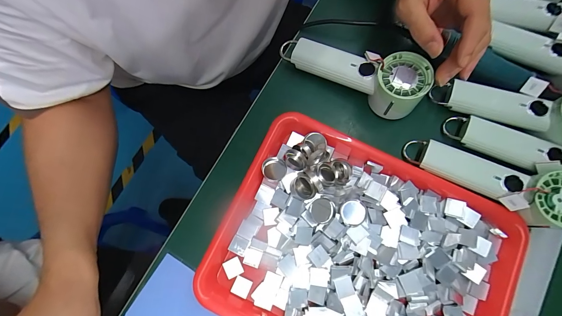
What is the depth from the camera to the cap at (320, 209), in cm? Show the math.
Edge pixels: (322, 197), (322, 224)
Real size across the view ≈ 3.2 cm
Apparent size = 224 − 197 = 27 px
Focal length ≈ 260 px
Distance from the camera = focal length × real size ÷ apparent size = 260 × 3.2 ÷ 27 = 30.8 cm
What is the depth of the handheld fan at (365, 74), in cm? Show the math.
Edge pixels: (281, 56), (434, 76)
Real size across the view ≈ 20.8 cm
Apparent size = √((434 − 281)² + (76 − 56)²) = 154 px
Distance from the camera = focal length × real size ÷ apparent size = 260 × 20.8 ÷ 154 = 35.1 cm
